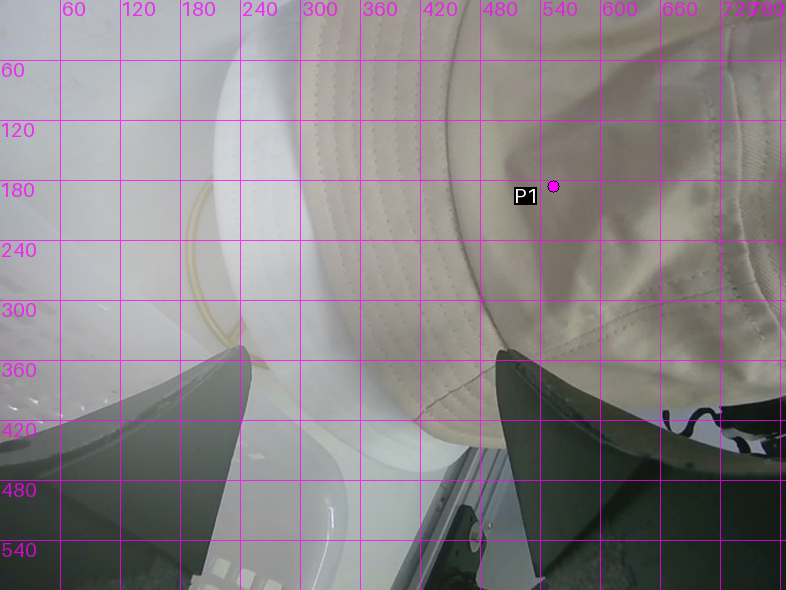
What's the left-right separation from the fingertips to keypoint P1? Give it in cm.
Right: 5.5 cm
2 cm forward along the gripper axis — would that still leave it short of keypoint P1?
Yes
